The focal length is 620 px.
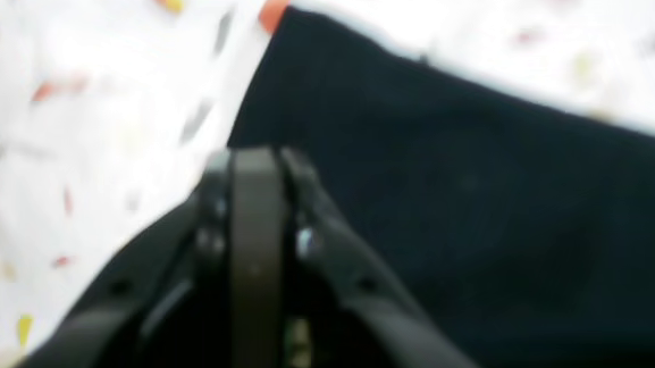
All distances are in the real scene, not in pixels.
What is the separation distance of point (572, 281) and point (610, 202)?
27mm

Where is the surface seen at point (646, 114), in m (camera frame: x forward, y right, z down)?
(0.195, 0.092, -0.020)

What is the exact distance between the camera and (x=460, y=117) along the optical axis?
0.19 metres

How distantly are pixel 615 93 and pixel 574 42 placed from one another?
0.063 ft

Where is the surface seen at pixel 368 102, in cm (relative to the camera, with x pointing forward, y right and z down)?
(18.7, 1.1, -2.4)

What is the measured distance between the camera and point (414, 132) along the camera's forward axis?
186 mm

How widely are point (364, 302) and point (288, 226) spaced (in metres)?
0.02

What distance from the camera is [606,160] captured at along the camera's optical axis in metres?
0.19

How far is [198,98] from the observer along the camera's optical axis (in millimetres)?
185

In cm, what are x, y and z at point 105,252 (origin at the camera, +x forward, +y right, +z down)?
(17.5, -6.6, 2.0)

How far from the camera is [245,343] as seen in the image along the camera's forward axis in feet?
0.32

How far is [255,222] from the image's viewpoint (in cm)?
10.0

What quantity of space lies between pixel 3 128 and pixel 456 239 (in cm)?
13.8

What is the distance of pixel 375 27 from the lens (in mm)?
193

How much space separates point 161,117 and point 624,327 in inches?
5.63

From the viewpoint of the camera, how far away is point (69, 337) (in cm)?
7.2

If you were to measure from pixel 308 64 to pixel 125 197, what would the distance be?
68 mm

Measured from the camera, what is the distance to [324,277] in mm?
88
